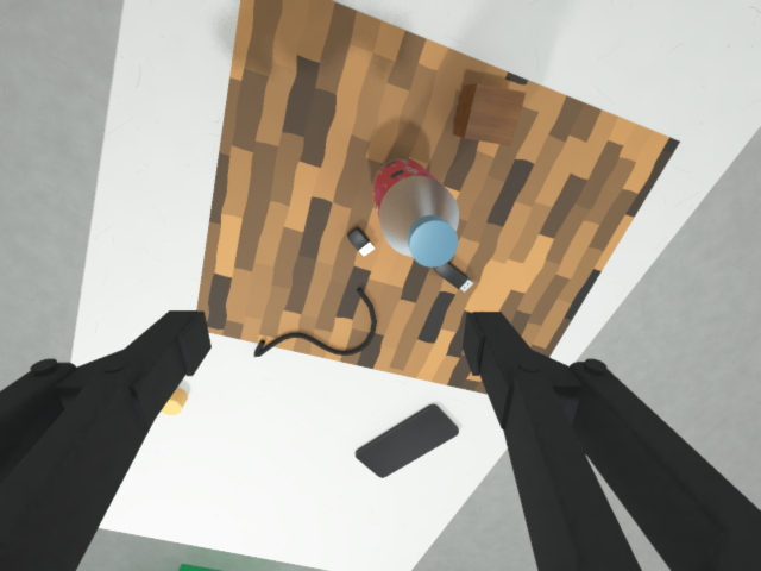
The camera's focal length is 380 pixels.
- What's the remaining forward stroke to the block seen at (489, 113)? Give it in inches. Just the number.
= 10
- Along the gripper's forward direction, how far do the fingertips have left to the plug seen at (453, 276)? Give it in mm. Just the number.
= 292
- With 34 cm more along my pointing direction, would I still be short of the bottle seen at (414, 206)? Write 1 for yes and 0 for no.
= 0
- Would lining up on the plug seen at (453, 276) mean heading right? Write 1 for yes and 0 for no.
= 1
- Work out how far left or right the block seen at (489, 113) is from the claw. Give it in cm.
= right: 11
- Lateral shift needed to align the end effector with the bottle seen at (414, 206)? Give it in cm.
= right: 4
